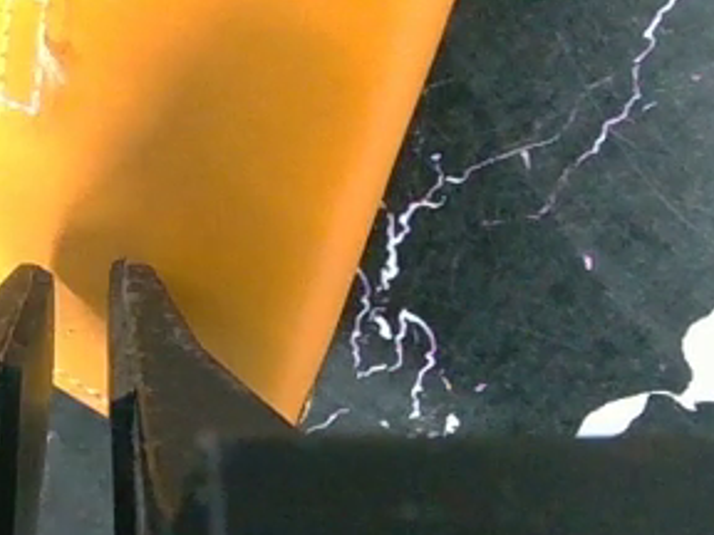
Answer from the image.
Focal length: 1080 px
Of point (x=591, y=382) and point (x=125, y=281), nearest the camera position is point (x=125, y=281).
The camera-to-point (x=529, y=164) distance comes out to 149 millimetres.
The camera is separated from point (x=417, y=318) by 165 millimetres.
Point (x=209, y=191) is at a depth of 136 millimetres.
